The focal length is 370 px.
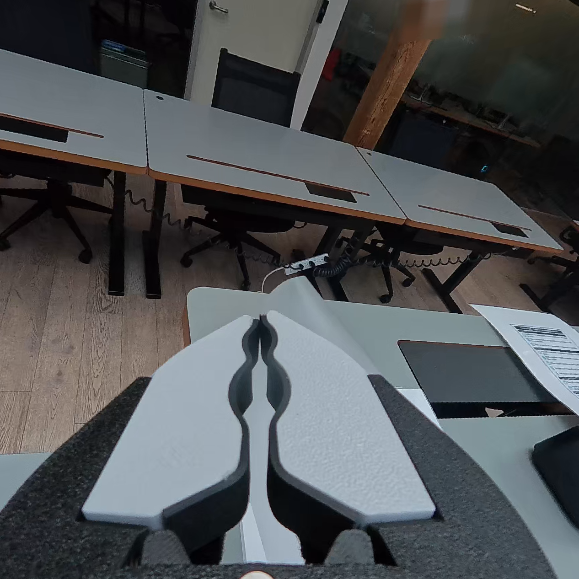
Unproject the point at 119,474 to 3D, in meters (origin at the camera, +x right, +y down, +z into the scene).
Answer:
(-0.033, 0.035, 0.063)

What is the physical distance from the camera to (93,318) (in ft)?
5.64

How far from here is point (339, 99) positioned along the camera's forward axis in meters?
4.06

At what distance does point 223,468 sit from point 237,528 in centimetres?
23.5

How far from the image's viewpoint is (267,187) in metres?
1.64

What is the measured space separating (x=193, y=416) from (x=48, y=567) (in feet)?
0.12

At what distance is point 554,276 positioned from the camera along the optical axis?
14.100 ft

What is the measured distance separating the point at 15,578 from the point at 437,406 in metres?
0.46

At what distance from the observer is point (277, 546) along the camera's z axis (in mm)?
250

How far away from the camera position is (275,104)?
220.7 cm

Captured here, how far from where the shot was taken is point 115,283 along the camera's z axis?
74.25 inches

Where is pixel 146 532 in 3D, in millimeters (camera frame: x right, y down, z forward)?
(-24, 41, 54)

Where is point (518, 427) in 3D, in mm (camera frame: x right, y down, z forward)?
(278, 173, 453)

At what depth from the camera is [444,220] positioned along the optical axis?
6.902 ft

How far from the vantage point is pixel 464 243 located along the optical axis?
2228 mm
